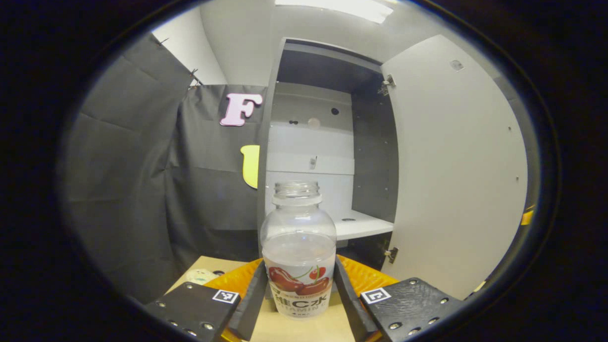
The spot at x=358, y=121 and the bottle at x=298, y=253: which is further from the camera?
the spot at x=358, y=121
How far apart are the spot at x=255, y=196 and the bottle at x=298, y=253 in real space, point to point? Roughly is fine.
83 cm
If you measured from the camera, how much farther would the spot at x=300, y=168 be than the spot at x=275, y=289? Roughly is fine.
49 cm
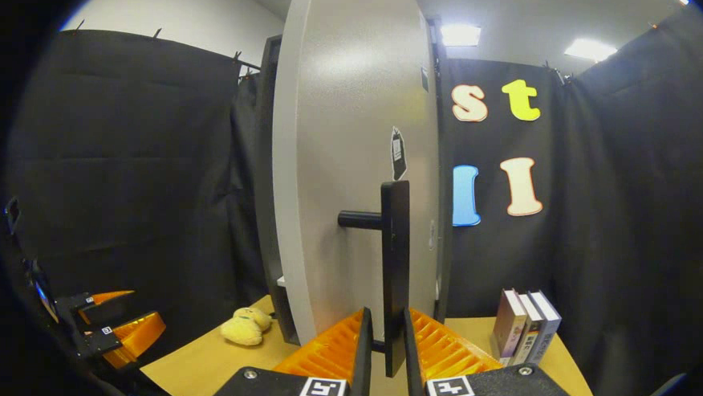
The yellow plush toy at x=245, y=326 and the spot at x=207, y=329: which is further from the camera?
the spot at x=207, y=329
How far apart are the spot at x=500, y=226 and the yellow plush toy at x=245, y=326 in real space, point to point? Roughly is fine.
110 cm
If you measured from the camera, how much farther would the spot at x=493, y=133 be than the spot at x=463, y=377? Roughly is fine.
101 cm
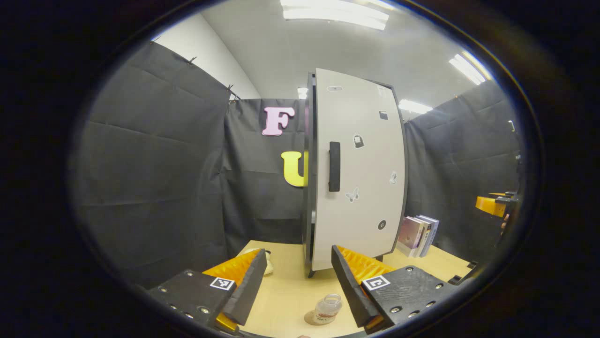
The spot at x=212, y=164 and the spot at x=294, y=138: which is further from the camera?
the spot at x=294, y=138
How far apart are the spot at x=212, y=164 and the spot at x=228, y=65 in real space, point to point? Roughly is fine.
211 cm
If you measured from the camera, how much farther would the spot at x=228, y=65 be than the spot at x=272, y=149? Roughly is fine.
44 cm
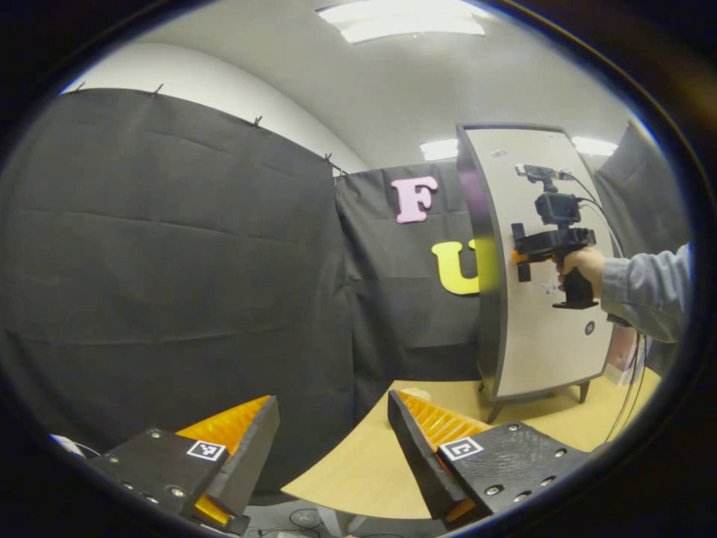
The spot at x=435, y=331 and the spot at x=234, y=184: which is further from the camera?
the spot at x=435, y=331
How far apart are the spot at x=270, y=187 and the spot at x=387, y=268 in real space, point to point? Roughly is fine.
76 cm
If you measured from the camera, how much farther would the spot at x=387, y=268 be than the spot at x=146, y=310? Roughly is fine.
85 cm
